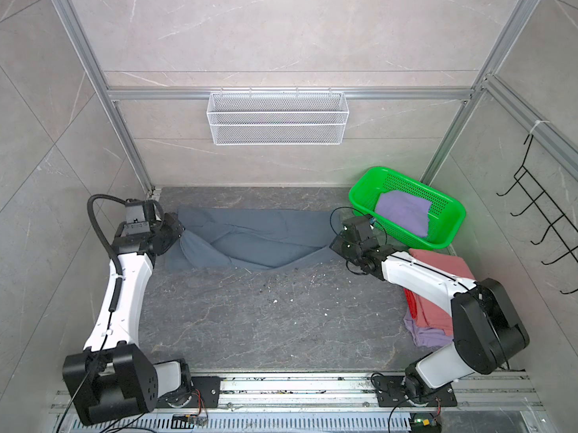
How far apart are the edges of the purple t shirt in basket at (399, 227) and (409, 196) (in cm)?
15.3
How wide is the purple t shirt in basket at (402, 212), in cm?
19.2
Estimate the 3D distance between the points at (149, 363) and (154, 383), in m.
0.04
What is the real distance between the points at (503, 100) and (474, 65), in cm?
15.0
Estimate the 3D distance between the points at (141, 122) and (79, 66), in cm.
23.8
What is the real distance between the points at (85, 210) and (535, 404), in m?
1.19
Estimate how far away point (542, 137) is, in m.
0.70
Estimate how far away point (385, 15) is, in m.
0.77
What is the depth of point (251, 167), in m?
1.18
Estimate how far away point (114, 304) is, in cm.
45.5
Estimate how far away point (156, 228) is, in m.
0.68
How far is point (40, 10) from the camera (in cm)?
69.6
